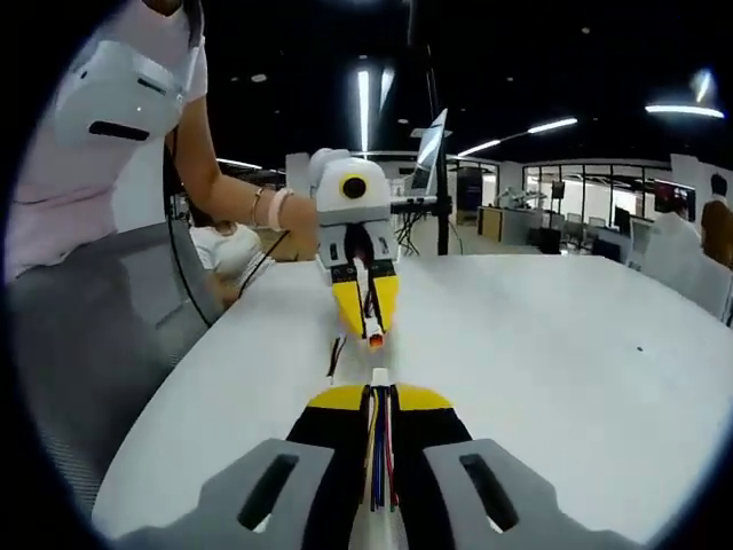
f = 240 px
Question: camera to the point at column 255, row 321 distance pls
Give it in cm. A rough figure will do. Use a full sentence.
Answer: From the viewpoint of this photo, the point at column 255, row 321 is 31 cm away.

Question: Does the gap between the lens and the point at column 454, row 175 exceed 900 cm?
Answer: No.

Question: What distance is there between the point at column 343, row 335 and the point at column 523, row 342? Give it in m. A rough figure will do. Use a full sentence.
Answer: The 3D distance between the point at column 343, row 335 and the point at column 523, row 342 comes to 0.22 m.

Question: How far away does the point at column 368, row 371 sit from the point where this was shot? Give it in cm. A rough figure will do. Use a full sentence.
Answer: The point at column 368, row 371 sits 22 cm from the camera.

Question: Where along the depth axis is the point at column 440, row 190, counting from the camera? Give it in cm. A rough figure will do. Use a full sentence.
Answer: Along the camera's viewing axis, the point at column 440, row 190 is 70 cm out.

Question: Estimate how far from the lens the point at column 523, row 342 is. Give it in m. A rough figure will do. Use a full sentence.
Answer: From the lens, the point at column 523, row 342 is about 0.25 m away.

